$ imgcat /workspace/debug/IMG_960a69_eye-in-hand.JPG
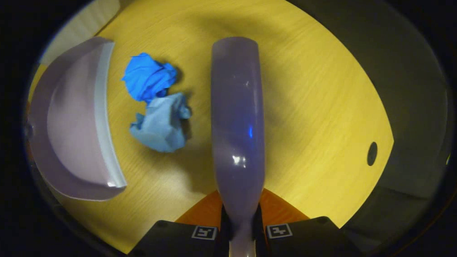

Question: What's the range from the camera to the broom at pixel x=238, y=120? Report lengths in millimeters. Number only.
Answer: 93

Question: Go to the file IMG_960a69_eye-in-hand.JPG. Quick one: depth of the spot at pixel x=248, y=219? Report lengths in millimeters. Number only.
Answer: 92

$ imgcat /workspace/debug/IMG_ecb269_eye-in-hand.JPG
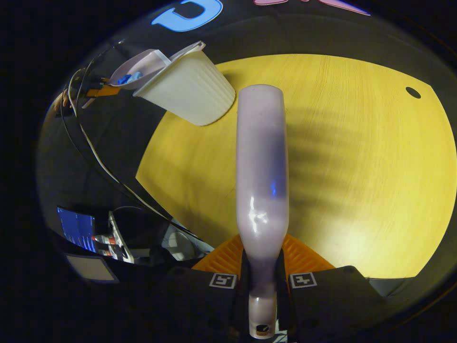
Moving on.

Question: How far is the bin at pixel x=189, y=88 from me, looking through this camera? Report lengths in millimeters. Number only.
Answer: 241

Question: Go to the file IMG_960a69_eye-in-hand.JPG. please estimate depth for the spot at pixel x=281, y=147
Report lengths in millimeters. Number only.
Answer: 135

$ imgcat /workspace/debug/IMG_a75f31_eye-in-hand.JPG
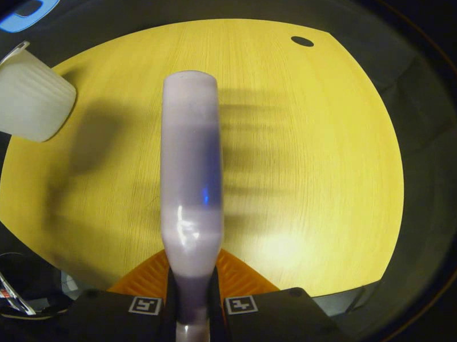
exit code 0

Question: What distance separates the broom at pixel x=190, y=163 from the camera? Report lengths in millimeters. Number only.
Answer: 92

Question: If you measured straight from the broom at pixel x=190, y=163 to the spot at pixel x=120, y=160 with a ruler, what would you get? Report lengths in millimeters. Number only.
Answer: 179

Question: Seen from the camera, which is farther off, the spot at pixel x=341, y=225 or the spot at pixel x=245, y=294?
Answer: spot at pixel x=341, y=225

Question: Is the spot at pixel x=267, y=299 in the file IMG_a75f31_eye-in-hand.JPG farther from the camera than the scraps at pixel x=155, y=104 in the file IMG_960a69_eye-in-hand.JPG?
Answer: nope

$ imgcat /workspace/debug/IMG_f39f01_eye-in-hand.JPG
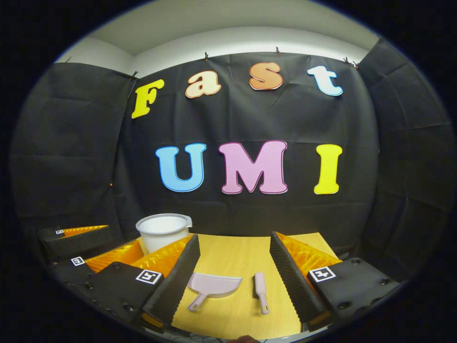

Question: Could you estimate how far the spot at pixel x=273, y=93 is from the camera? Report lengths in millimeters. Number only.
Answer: 500

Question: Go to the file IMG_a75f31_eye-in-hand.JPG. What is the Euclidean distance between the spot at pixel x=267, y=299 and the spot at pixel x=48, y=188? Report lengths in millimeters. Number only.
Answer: 376

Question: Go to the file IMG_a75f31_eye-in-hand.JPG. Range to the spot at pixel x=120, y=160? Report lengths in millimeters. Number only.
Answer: 218

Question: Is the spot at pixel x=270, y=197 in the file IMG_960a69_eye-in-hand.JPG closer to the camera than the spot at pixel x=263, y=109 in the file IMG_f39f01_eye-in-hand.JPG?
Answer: yep

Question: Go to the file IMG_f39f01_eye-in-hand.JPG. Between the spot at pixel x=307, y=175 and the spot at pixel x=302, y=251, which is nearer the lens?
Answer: spot at pixel x=302, y=251

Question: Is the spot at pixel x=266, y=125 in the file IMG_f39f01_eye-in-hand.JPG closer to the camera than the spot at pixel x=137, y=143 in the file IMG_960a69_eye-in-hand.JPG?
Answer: nope

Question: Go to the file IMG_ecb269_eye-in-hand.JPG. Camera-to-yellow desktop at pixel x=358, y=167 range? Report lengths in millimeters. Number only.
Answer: 182

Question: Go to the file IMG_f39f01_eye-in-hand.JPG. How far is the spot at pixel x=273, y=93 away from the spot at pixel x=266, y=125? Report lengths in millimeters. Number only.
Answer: 160

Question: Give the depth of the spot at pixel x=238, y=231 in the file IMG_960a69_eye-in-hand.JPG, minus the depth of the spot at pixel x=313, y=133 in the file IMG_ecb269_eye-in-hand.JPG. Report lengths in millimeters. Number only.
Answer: -141

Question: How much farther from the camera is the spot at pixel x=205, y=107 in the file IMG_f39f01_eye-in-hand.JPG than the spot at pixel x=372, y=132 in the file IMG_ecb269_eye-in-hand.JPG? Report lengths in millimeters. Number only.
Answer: 381

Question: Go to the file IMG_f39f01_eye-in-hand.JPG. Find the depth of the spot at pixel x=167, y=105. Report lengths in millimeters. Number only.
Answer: 591

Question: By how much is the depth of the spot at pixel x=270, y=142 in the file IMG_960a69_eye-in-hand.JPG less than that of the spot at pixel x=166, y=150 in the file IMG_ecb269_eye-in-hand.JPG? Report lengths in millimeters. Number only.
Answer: 316

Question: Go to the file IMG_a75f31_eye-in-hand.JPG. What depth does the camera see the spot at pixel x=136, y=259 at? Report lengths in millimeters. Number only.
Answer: 194

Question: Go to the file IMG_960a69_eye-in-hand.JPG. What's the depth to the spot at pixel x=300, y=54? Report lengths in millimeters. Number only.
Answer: 139

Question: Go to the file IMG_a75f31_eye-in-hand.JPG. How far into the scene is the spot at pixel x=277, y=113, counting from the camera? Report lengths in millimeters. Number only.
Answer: 229

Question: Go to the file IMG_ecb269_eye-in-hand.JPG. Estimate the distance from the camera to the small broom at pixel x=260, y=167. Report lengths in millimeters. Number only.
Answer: 90

